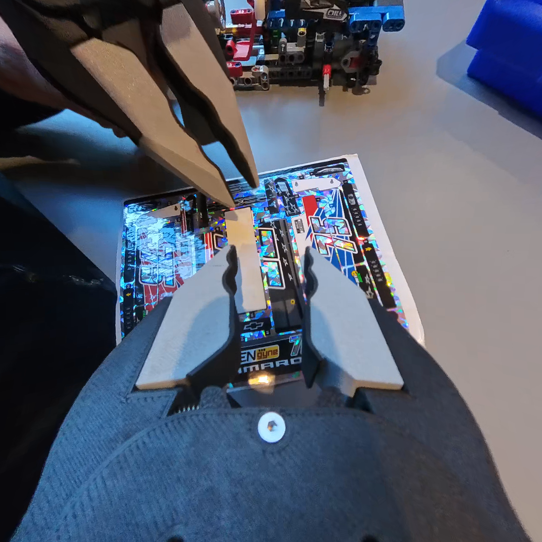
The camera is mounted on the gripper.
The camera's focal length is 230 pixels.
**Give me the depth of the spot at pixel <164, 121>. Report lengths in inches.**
4.9 in.

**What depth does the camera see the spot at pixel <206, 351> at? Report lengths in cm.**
7.1 cm.

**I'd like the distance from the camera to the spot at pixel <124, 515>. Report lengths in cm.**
3.8 cm.

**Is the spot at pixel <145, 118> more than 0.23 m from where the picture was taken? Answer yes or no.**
No.

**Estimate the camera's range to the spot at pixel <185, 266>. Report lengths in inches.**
6.7 in.

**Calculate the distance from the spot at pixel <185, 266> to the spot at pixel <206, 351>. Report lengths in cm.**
11.3 cm.

